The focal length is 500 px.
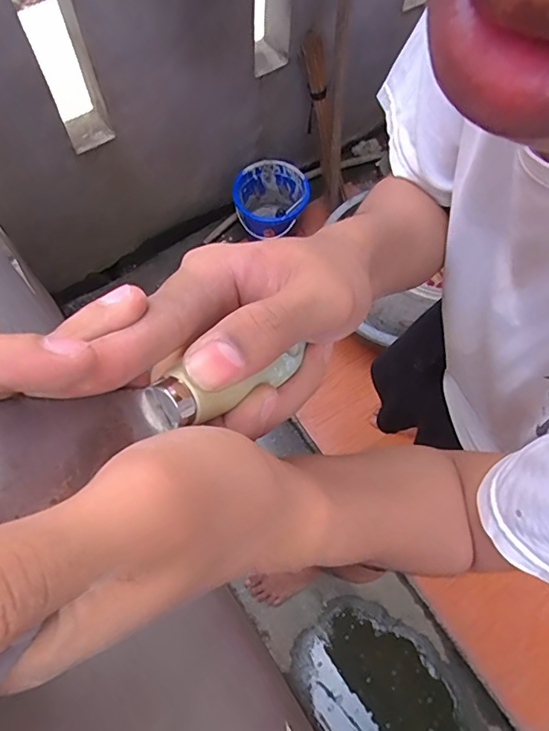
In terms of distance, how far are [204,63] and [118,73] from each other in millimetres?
221

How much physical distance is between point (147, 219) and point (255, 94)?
463mm

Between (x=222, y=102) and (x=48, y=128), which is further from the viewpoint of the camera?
(x=222, y=102)

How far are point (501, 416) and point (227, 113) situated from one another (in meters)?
1.248

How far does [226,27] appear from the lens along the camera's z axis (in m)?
1.192

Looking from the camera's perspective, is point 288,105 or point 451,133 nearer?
point 451,133

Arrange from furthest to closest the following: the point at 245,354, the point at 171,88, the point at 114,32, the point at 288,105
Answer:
the point at 288,105
the point at 171,88
the point at 114,32
the point at 245,354

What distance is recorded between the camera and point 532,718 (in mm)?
1250

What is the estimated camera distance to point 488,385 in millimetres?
431

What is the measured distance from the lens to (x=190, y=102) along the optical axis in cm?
129.1

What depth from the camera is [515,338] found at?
0.356 metres

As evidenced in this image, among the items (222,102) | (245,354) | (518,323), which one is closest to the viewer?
(245,354)

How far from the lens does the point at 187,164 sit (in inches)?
56.00

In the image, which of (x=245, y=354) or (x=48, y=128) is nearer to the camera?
(x=245, y=354)

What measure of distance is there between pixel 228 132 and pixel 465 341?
1203 millimetres

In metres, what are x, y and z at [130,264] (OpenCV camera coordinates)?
(-0.491, -0.345, 1.709)

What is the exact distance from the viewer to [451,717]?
1.247 meters

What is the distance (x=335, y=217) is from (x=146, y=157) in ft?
1.835

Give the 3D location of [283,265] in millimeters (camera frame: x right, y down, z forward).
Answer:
(3, -38, 192)

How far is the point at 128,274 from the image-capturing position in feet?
5.740

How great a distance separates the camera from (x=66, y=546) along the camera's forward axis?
9.5 centimetres

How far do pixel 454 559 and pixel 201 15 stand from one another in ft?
4.147

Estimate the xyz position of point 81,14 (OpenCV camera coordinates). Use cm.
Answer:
(-37.8, -68.8, 98.2)
